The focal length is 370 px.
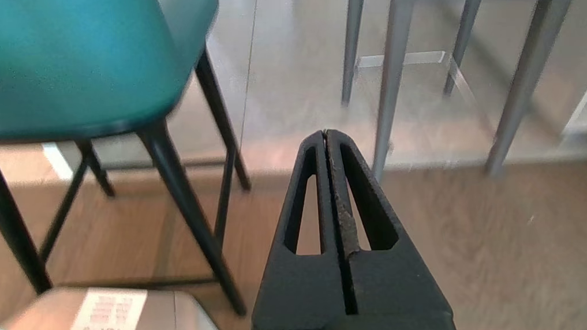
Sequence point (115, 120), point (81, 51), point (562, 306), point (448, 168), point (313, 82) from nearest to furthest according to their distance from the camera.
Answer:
point (81, 51) → point (115, 120) → point (562, 306) → point (448, 168) → point (313, 82)

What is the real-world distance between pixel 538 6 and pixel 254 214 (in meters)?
0.831

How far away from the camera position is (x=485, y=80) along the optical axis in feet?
4.702

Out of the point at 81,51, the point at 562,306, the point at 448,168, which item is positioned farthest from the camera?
the point at 448,168

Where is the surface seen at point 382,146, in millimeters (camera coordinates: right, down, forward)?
(235, -49, 982)

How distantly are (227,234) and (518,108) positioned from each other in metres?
0.813

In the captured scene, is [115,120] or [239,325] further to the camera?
[239,325]

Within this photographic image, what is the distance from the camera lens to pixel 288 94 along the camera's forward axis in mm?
1430

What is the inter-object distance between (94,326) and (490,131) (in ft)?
3.998

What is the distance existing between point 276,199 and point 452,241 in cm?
47.9

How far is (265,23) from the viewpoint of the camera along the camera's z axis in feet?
6.188

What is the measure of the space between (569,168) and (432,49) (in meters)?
0.779

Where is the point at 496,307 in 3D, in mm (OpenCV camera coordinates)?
(449, 315, 824)

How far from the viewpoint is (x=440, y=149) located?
1181 millimetres

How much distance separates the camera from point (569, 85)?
1030 millimetres

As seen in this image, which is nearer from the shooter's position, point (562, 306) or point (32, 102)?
point (32, 102)

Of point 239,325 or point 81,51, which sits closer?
point 81,51

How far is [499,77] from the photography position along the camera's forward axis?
1448mm

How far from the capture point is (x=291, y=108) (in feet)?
4.488

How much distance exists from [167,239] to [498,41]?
1.364m

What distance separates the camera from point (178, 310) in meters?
0.583

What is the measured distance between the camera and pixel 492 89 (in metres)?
1.396

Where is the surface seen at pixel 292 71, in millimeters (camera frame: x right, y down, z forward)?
(-4, -389, 1548)
